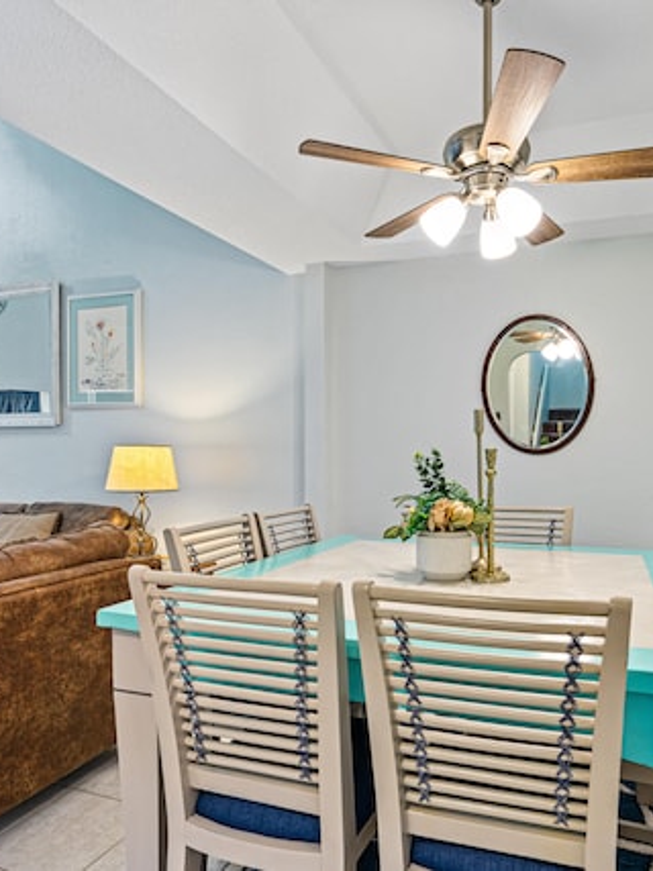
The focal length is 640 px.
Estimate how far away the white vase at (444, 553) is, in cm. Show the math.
Edges: (415, 556), (472, 556)
Actual size ≈ 16.5 cm
Apparent size = 472 - 415 = 57 px
Depth = focal length × actual size / apparent size = 640 × 16.5 / 57 = 185.3 cm
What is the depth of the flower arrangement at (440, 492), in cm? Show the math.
Edges: (385, 529), (485, 529)
Actual size ≈ 29.3 cm
Apparent size = 485 - 385 = 100 px
Depth = focal length × actual size / apparent size = 640 × 29.3 / 100 = 187.5 cm
